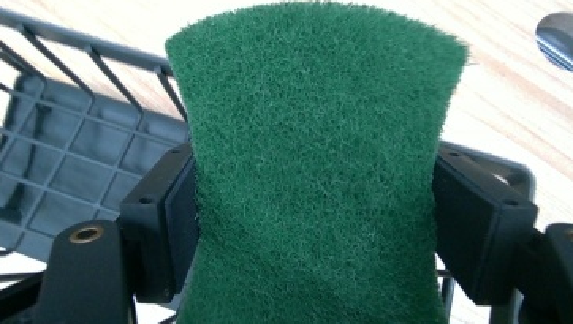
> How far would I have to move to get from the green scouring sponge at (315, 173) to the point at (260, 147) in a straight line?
1.4 cm
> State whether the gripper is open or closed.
Open, around an object
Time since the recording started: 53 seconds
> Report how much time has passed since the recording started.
53 seconds have passed since the recording started.
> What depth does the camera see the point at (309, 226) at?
7.9 cm
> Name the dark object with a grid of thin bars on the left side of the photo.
It is a dark wire basket.
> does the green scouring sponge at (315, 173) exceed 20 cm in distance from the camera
no
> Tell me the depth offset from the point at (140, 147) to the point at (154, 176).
-9.9 cm
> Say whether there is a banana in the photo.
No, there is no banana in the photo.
